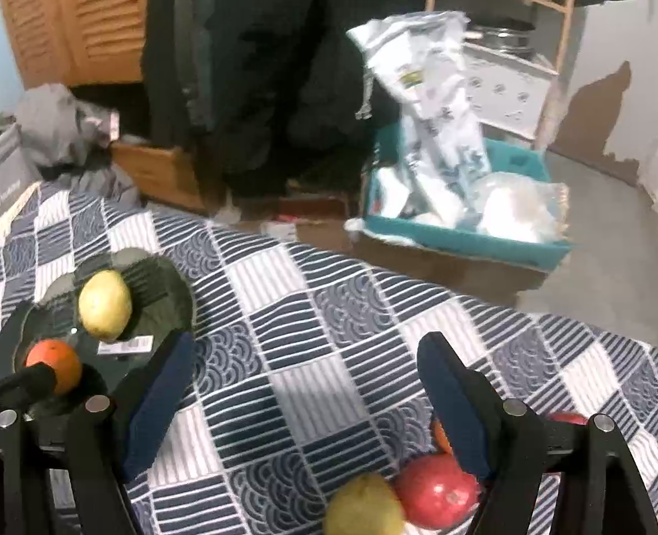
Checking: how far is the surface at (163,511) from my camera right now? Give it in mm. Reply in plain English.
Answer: In camera coordinates, the surface at (163,511) has a depth of 214 millimeters.
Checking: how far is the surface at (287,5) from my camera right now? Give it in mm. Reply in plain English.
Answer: In camera coordinates, the surface at (287,5) has a depth of 399 millimeters.
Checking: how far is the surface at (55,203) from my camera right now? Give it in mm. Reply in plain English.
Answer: In camera coordinates, the surface at (55,203) has a depth of 446 millimeters.
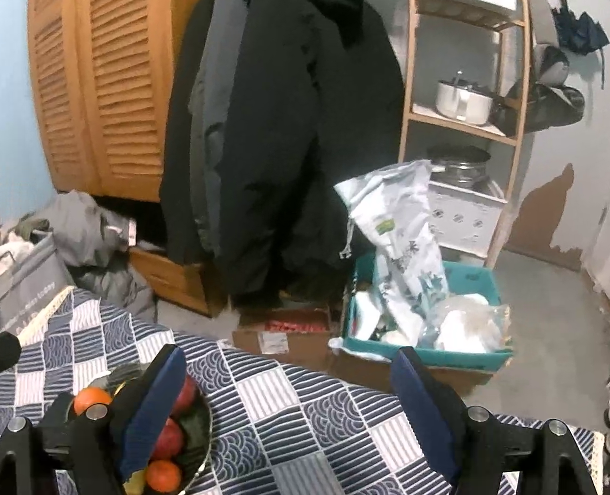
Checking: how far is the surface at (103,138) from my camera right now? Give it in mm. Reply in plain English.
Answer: In camera coordinates, the surface at (103,138) has a depth of 735 millimeters.
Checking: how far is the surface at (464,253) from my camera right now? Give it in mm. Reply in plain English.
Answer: In camera coordinates, the surface at (464,253) has a depth of 724 millimeters.
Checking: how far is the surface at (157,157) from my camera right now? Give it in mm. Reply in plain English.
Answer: In camera coordinates, the surface at (157,157) has a depth of 714 millimeters.
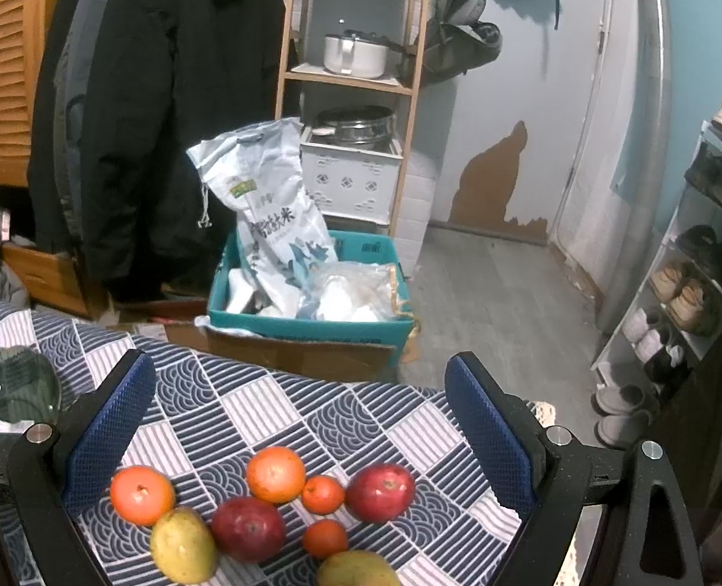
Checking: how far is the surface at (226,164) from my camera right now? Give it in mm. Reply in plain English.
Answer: In camera coordinates, the surface at (226,164) has a depth of 558 millimeters.
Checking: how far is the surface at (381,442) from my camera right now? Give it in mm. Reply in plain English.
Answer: In camera coordinates, the surface at (381,442) has a depth of 443 millimeters.
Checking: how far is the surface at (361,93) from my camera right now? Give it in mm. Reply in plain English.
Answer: In camera coordinates, the surface at (361,93) has a depth of 941 millimeters.
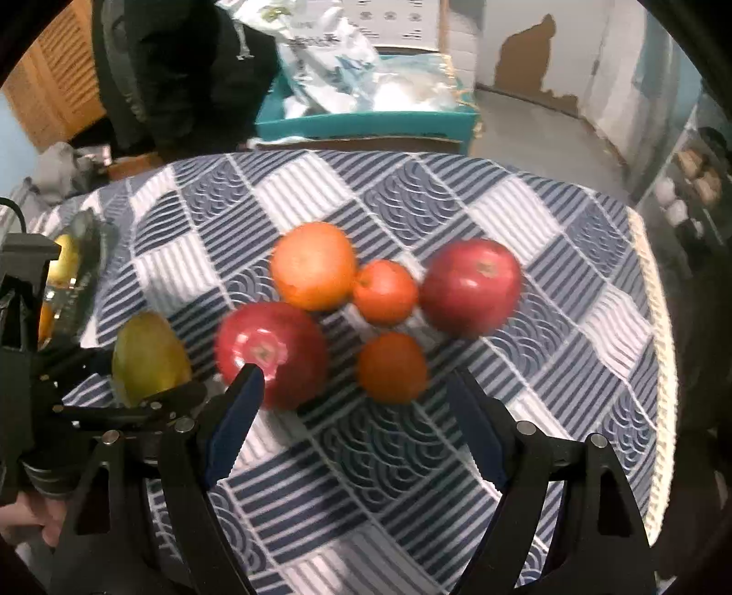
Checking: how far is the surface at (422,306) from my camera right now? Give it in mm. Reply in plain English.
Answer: In camera coordinates, the surface at (422,306) has a depth of 189 millimeters.
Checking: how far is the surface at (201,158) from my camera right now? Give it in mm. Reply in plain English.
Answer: In camera coordinates, the surface at (201,158) has a depth of 284 millimeters.
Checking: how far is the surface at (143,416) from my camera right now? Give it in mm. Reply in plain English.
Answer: In camera coordinates, the surface at (143,416) has a depth of 100 millimeters.
